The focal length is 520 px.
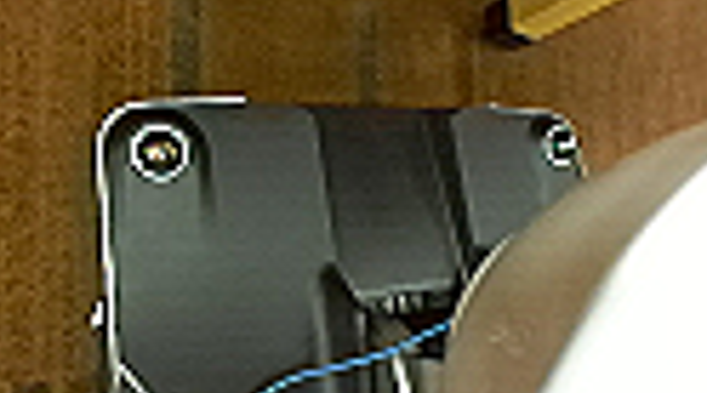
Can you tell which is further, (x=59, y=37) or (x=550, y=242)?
(x=59, y=37)

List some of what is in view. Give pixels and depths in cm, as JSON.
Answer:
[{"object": "white bowl", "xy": [704, 299], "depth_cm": 12.3}]

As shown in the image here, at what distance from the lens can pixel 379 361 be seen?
48.1 cm

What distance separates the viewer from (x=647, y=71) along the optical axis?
134.6cm

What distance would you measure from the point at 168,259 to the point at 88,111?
36.7cm

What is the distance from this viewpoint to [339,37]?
3.079 feet

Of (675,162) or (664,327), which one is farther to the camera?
(675,162)

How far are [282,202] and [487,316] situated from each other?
1.329ft

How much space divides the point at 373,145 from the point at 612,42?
3.112 ft

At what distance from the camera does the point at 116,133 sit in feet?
1.587

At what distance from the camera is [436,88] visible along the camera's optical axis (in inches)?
40.51

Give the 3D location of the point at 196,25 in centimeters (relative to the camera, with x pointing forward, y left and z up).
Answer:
(81.9, 24.8, 27.0)

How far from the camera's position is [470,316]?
17.4cm

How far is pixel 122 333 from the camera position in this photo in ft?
1.526

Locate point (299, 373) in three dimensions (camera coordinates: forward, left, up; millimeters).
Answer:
(488, 52, -169)

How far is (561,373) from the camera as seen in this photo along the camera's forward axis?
4.74 inches

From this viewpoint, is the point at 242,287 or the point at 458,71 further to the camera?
the point at 458,71

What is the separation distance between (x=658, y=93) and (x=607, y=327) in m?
1.471
